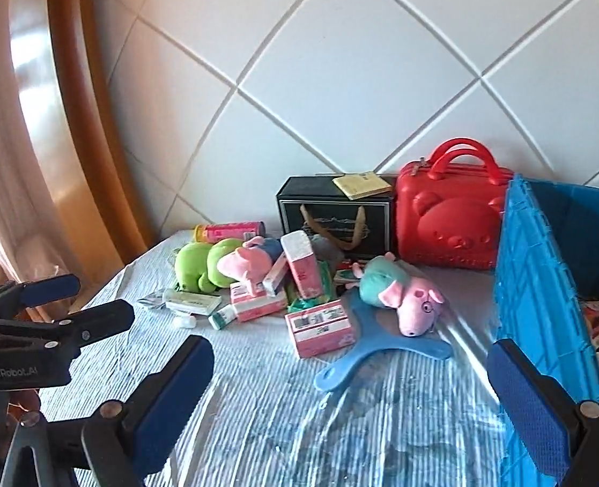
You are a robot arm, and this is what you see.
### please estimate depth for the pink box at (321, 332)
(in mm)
approximately 601mm

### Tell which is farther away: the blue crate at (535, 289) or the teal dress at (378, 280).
the teal dress

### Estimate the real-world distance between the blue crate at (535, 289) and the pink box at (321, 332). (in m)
approximately 0.389m

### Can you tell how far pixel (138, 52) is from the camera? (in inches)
approximately 30.7in

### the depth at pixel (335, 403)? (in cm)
approximately 52.4cm

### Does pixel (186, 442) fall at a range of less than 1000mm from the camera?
yes

